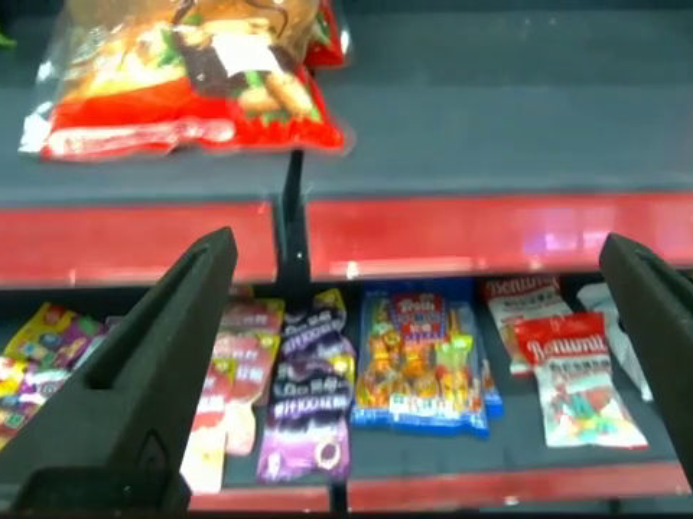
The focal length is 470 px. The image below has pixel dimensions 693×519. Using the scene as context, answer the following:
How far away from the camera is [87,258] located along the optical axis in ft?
0.833

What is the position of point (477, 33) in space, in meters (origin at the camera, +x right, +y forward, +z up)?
(0.110, 0.394, 0.189)

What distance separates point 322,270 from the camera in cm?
24.4

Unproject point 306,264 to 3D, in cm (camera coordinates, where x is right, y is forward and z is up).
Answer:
(-1.9, 24.9, -0.3)

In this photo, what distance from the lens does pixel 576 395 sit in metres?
0.529

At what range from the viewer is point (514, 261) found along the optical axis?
9.43 inches

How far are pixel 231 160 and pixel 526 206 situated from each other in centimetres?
15.7

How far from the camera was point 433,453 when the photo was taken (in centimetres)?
51.0

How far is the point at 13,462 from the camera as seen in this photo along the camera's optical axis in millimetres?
69

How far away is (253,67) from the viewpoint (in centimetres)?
25.8

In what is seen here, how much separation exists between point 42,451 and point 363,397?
48.2 centimetres

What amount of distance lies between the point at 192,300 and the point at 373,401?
45.5 centimetres

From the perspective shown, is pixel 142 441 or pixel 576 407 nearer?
pixel 142 441

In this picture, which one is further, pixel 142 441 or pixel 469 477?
pixel 469 477

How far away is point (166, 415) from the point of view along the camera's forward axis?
0.288ft

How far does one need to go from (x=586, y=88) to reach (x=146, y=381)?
0.338 metres

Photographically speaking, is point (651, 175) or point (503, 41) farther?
point (503, 41)

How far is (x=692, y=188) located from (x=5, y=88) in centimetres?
43.4

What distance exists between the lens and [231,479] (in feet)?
1.705

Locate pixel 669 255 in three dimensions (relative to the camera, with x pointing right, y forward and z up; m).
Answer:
(0.170, 0.237, 0.002)

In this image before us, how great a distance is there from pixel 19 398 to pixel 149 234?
0.485 m

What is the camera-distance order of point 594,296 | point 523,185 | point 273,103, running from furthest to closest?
point 594,296, point 273,103, point 523,185

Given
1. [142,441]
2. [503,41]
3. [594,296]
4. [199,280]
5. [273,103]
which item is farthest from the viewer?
[594,296]
